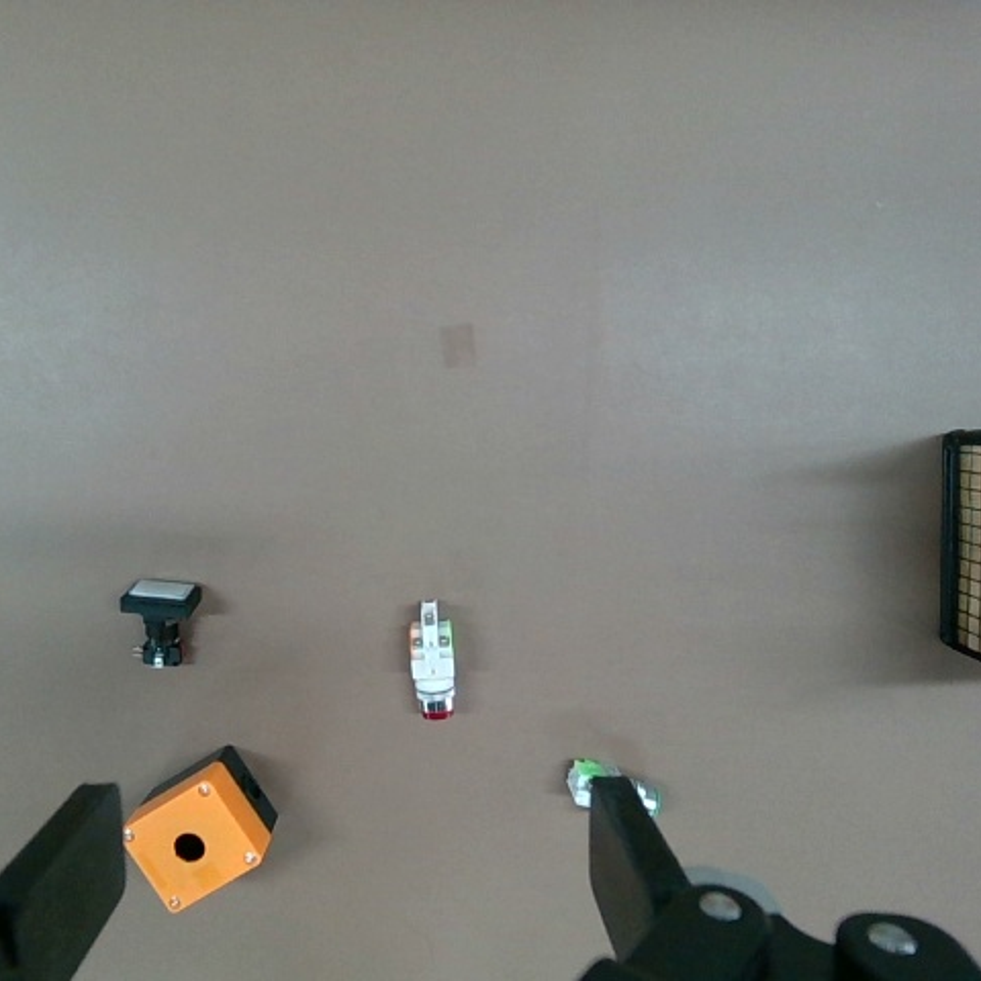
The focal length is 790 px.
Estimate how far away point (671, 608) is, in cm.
58.2
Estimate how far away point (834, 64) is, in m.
0.537
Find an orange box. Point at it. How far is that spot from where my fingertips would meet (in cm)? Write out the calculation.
Where the fingertips would meet: at (361, 798), depth ~ 16.4 cm
Orange box: at (203, 828), depth ~ 54.0 cm
Forward = object depth - fingertip depth = 54.0 - 16.4 = 37.6 cm
Right of the fingertips ~ -13.2 cm
Down from the fingertips ~ 16.3 cm
Distance = sqrt(forward**2 + right**2 + down**2) = sqrt(37.6**2 + (-13.2)**2 + 16.3**2) = 43.1 cm
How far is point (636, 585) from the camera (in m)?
0.581
